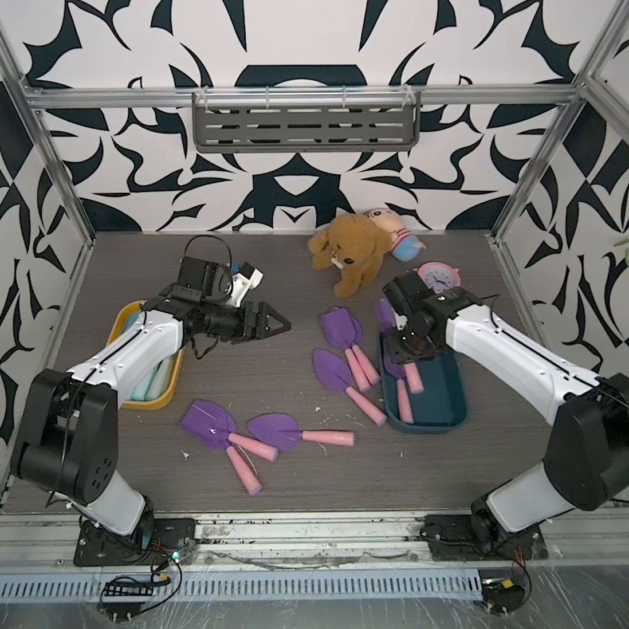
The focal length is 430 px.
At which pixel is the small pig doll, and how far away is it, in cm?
(407, 246), 111.9 cm
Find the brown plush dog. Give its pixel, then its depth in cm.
(354, 246), 97.0 cm
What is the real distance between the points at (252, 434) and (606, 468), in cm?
58.4
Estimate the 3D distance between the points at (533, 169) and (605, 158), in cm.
21.2
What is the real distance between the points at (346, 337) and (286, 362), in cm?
15.4
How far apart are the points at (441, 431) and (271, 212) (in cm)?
69.4
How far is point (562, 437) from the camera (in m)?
0.46
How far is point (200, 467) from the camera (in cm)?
85.1
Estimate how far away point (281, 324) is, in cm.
79.9
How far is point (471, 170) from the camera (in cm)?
113.2
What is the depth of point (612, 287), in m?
0.87
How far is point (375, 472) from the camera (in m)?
0.84
